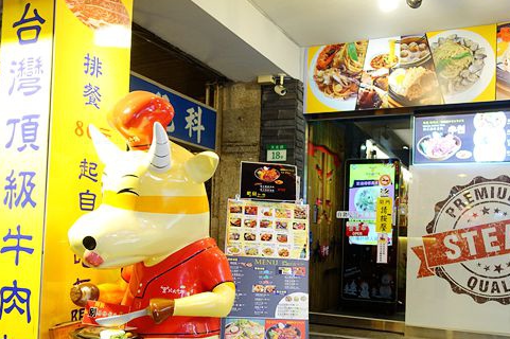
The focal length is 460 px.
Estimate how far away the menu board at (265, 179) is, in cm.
242.0
